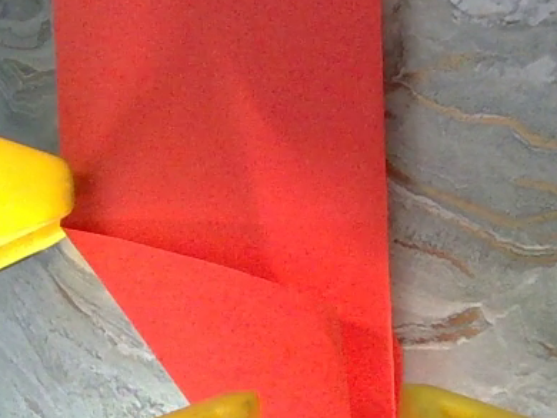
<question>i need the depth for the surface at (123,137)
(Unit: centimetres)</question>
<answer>15.3 centimetres.</answer>
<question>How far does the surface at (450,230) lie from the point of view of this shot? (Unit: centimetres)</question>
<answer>11.1 centimetres.</answer>
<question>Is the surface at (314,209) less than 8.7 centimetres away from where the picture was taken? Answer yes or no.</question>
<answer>No.</answer>
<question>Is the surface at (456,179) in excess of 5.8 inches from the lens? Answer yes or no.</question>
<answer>No.</answer>
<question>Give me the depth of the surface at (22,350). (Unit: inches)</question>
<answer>9.0 inches.</answer>
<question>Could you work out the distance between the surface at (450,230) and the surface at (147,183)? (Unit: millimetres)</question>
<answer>79 millimetres.</answer>
